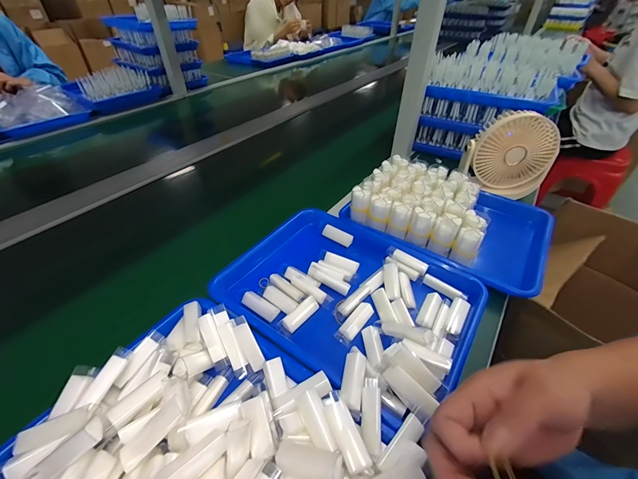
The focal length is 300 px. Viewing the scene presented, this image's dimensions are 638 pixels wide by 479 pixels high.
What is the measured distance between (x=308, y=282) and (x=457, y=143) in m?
0.60

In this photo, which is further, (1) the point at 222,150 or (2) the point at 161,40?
(1) the point at 222,150

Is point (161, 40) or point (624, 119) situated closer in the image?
point (161, 40)

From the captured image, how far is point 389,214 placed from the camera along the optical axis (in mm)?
498

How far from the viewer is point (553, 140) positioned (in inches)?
22.20

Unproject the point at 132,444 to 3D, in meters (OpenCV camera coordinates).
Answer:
(-0.170, 0.186, 0.271)

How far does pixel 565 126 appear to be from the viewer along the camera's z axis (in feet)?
4.25

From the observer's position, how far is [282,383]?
1.046ft

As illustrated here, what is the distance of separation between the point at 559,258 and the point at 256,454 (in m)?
0.85

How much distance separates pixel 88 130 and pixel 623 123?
84.08 inches

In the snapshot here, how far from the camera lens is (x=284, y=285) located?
0.43 metres

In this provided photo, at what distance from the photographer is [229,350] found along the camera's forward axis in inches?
13.56

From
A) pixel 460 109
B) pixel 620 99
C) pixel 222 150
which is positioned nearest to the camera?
pixel 460 109

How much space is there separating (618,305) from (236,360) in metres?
1.02

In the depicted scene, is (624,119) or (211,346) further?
(624,119)

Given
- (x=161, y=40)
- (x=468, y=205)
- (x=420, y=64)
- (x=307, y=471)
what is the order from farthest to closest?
(x=161, y=40) → (x=420, y=64) → (x=468, y=205) → (x=307, y=471)

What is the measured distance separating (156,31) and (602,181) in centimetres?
205.3

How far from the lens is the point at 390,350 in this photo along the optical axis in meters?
0.33

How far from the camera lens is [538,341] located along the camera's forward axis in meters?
0.54

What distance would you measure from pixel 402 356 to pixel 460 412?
12.1cm

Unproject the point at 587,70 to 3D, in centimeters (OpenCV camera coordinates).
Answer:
(112.1, -70.4, 124.2)

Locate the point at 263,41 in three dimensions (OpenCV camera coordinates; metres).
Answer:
(-0.350, -1.256, 1.881)

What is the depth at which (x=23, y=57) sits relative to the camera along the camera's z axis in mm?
1121
